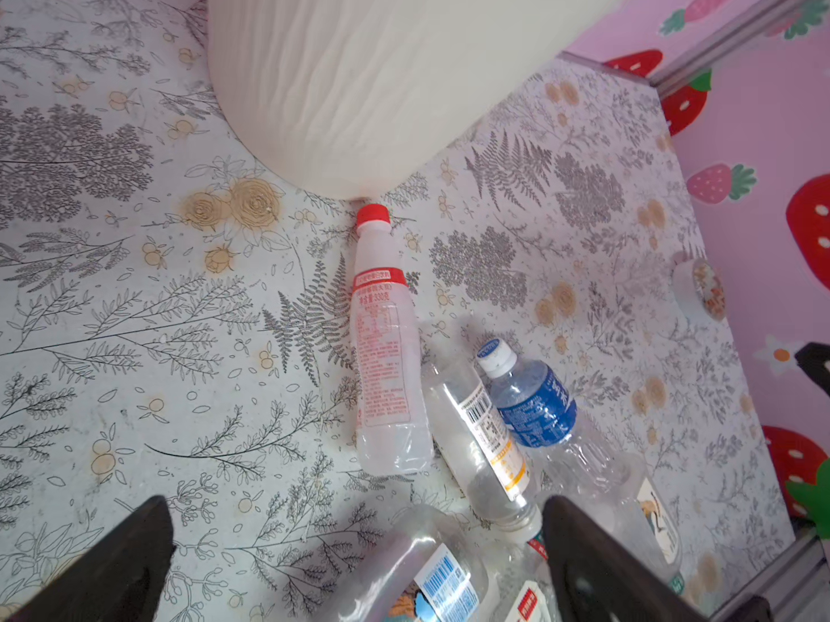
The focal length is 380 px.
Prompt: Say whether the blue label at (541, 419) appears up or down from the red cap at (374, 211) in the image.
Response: down

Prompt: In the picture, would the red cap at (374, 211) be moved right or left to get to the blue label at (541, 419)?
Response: right

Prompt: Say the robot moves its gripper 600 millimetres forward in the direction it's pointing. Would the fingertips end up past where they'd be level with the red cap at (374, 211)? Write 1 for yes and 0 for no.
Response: 1

